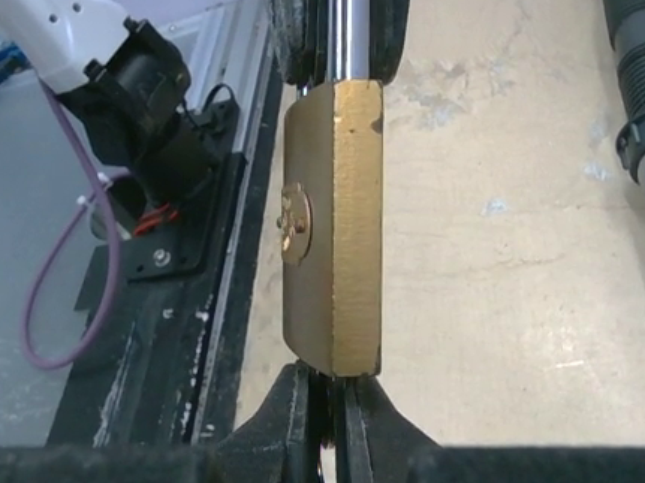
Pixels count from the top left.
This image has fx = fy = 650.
> The brass padlock: more than 10 inches from the lens or not? (yes/no)
If something is missing from the image, reply null.
No
